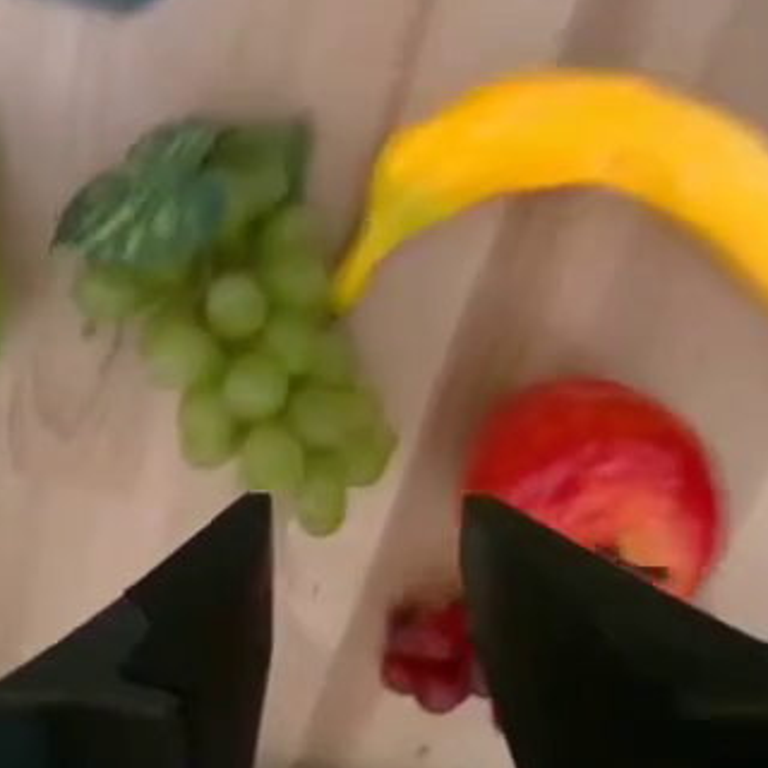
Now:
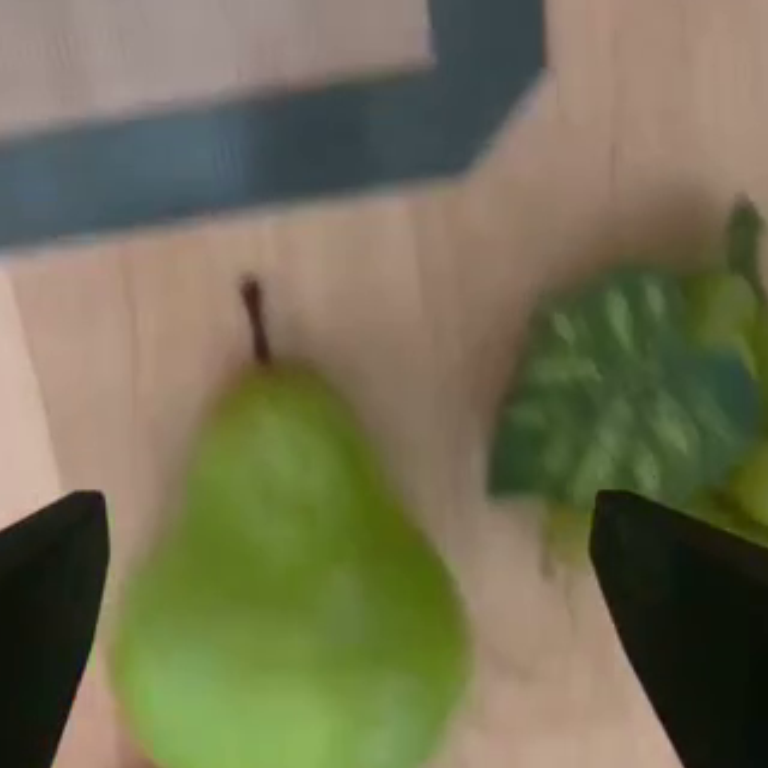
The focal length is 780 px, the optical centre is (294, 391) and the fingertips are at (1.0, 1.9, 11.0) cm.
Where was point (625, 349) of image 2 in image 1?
[162, 162]
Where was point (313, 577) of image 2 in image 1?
out of view
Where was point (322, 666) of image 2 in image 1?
out of view
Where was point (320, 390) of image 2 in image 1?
out of view
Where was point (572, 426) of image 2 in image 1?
[110, 200]
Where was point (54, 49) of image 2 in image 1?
out of view
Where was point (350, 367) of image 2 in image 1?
out of view
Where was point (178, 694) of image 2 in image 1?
out of view
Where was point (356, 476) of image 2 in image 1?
out of view
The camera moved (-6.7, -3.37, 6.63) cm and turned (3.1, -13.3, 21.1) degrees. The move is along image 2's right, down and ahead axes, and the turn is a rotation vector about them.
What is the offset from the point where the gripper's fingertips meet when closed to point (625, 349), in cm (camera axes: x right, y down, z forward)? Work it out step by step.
Same point in image 1: (162, 162)
Lens distortion: small
With the camera's turn undone = (162, 162) rotated by (-3.1, 13.3, -21.1) degrees = (278, 239)
Parallax in x = 278 - 625 = -347 px
Pixels from centre = 278 - 294 = -16 px
Depth = (focal length * move right - pixels from centre * move ahead) / parallax = (780 * (-6.7) - (-16) * 6.63) / (-347) = (-5226 - (-106.08)) / (-347) = -5119.92 / (-347) = 14.8 cm
Right of the camera = (x - centre x) * depth / focal length = (625 - 294) * 14.8 / 780 = 6.3 cm
Down from the camera = (y - centre y) * depth / focal length = (349 - 391) * 14.8 / 780 = -0.8 cm
From the fingertips = (right, down, depth) - fingertips = (6.3, -0.8, 14.8) - (1.0, 1.9, 11.0) = (5.3, -2.7, 3.8) cm
Between the fingers? no
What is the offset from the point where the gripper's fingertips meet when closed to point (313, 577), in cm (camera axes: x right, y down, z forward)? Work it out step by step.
Same point in image 1: out of view, so can't triangulate
Estimated depth ~ 14.3 cm
Right of the camera = (x - centre x) * depth / focal length = (313 - 294) * 14.3 / 780 = 0.3 cm
Down from the camera = (y - centre y) * depth / focal length = (577 - 391) * 14.3 / 780 = 3.4 cm
From the fingertips = (right, down, depth) - fingertips = (0.3, 3.4, 14.3) - (1.0, 1.9, 11.0) = (-0.7, 1.5, 3.3) cm
Between the fingers? no
